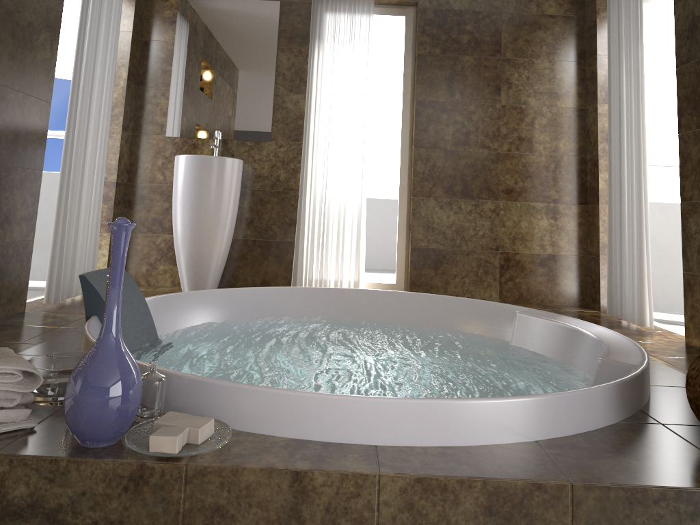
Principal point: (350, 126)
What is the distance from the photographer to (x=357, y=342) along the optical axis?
2.23 metres

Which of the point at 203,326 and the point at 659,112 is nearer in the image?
the point at 203,326

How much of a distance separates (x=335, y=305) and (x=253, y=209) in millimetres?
1600

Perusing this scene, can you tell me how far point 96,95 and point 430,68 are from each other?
2314 millimetres

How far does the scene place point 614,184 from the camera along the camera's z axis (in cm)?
373

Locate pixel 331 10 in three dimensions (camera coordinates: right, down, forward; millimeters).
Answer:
(-141, -872, 4440)

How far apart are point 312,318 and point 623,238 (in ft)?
6.67

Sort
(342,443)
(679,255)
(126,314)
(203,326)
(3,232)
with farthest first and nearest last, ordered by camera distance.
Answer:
(679,255)
(3,232)
(203,326)
(126,314)
(342,443)

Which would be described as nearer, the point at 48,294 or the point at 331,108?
the point at 48,294

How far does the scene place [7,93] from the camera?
8.97ft

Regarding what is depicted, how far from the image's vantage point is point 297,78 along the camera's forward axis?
4402 millimetres

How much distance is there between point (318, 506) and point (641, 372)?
3.02ft

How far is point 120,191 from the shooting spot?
4166mm

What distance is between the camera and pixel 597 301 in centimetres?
403

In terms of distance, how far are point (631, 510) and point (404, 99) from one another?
358cm

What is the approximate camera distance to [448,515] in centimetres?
101

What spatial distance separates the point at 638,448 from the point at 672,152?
3.21 m

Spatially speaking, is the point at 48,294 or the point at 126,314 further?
the point at 48,294

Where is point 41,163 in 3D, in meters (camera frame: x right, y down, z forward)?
(-1.60, 0.19, 3.07)

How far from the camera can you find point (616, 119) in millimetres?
3764

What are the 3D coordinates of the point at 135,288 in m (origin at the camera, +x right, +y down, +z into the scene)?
(-0.79, 0.59, 2.17)

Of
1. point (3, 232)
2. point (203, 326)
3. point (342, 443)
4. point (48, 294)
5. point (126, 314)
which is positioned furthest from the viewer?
point (48, 294)

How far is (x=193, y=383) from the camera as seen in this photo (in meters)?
1.24
